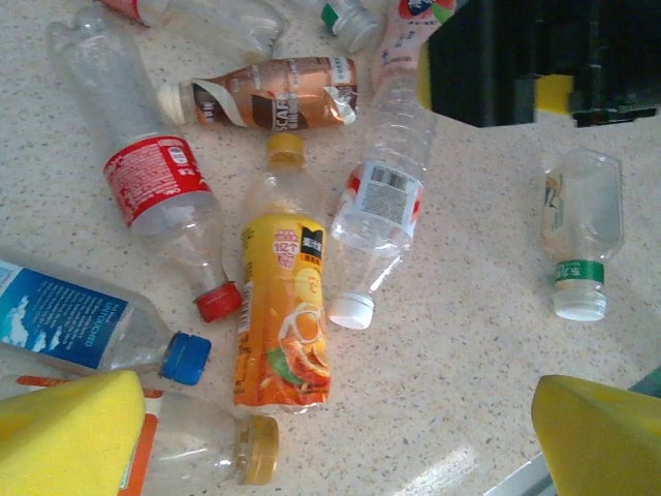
1. Judging by the camera image, is 'the gripper is not to the left of the small bottle at (581, 219)' true or false?
(A) false
(B) true
A
2. A puck slides from the small bottle at (581, 219) horizontally toward the right border of the image. Will it go over the image's central vertical line?
(A) no
(B) yes
A
